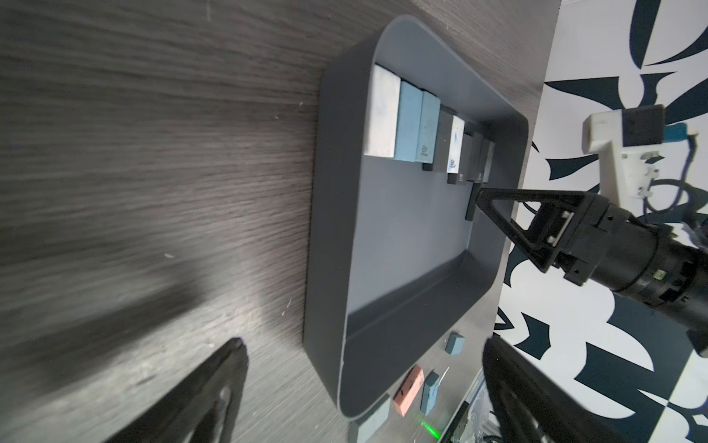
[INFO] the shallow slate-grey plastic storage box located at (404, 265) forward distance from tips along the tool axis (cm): 10.9
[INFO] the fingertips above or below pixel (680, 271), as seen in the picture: below
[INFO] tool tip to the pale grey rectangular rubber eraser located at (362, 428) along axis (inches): 1.9
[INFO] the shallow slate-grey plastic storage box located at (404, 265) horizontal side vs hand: right
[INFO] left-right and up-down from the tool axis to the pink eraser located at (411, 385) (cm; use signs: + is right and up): (5.7, -19.5)
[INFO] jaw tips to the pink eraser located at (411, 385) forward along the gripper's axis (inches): 4.0
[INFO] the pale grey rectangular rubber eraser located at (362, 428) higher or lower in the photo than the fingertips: lower
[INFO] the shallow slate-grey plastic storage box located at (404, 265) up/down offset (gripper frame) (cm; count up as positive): -4.6
